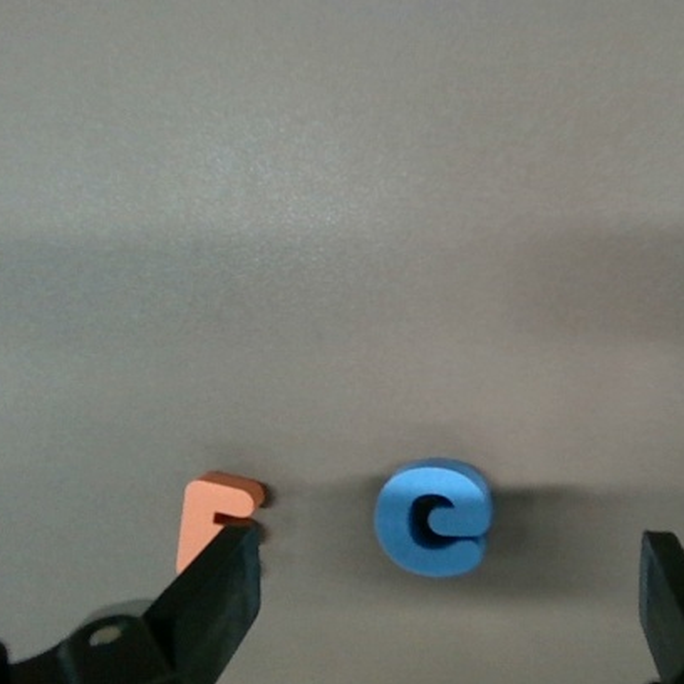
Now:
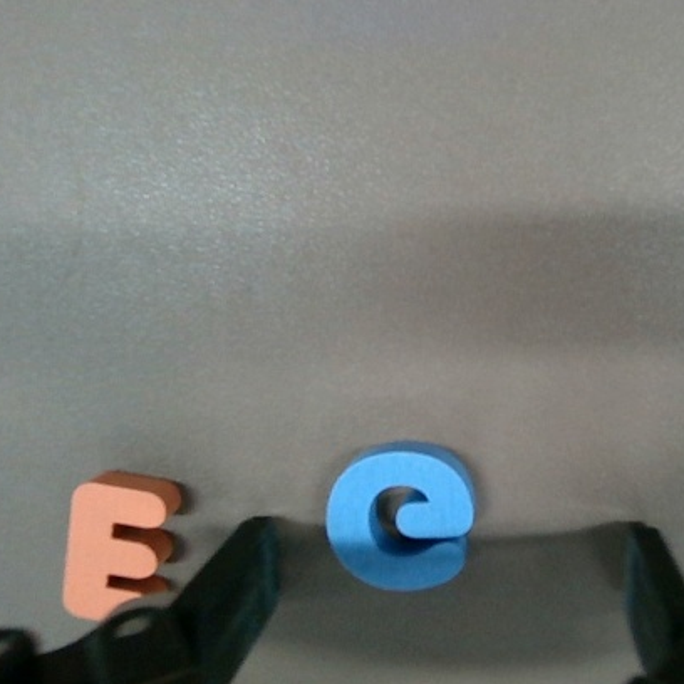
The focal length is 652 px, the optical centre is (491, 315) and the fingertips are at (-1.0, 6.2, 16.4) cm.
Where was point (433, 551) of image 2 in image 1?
[458, 546]
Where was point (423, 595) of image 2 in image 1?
[450, 578]
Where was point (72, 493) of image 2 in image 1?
[185, 488]
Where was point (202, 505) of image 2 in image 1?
[280, 501]
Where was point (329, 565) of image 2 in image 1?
[377, 550]
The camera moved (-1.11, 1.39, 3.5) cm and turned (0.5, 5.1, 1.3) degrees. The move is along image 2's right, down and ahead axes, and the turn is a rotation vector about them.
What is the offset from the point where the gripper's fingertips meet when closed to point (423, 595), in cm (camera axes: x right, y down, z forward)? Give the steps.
Match in image 1: (450, 578)
Lens distortion: small
Without the rotation = (450, 578) rotated by (-0.5, -5.1, -1.3) degrees = (397, 589)
Parallax in x = 397 - 423 = -26 px
Pixels from centre = 397 - 491 = -94 px
Depth = (focal length * move right - pixels from centre * move ahead) / parallax = (652 * (-1.11) - (-94) * 3.5) / (-26) = (-723.72 - (-329)) / (-26) = -394.72 / (-26) = 15.2 cm
Right of the camera = (x - centre x) * depth / focal length = (423 - 491) * 15.2 / 652 = -1.6 cm
Down from the camera = (y - centre y) * depth / focal length = (595 - 315) * 15.2 / 652 = 6.5 cm
Offset = (right, down, depth) - fingertips = (-1.6, 6.5, 15.2) - (-1.0, 6.2, 16.4) = (-0.6, 0.3, -1.2) cm
Between the fingers? yes
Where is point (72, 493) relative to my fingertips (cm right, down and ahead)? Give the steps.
Match in image 1: (185, 488)
Lens distortion: small
Without the rotation = (185, 488) rotated by (-0.5, -5.1, -1.3) degrees = (114, 510)
Parallax in x = 114 - 72 = 42 px
Pixels from centre = 114 - 491 = -377 px
Depth = (focal length * move right - pixels from centre * move ahead) / parallax = (652 * (-1.11) - (-377) * 3.5) / 42 = (-723.72 - (-1319.5)) / 42 = 595.78 / 42 = 14.2 cm
Right of the camera = (x - centre x) * depth / focal length = (72 - 491) * 14.2 / 652 = -9.1 cm
Down from the camera = (y - centre y) * depth / focal length = (493 - 315) * 14.2 / 652 = 3.9 cm
Offset = (right, down, depth) - fingertips = (-9.1, 3.9, 14.2) - (-1.0, 6.2, 16.4) = (-8.1, -2.3, -2.2) cm
Between the fingers? no
